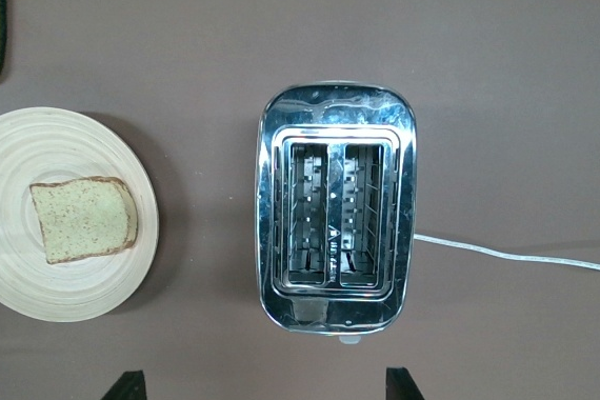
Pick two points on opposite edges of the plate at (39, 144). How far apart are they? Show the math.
Real size ≈ 30.0 cm
Opposite edges: (56, 108), (56, 320)
Size in the image = 320 - 108 = 212 px
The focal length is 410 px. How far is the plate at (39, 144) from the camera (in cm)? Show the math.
Distance from the camera = focal length * real size / size in the image = 410 * 30.0 / 212 = 58.0 cm
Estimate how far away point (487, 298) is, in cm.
58.0
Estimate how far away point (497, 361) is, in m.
0.595
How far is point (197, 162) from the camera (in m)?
0.577
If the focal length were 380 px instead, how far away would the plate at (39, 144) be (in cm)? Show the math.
Distance from the camera = focal length * real size / size in the image = 380 * 30.0 / 212 = 53.8 cm
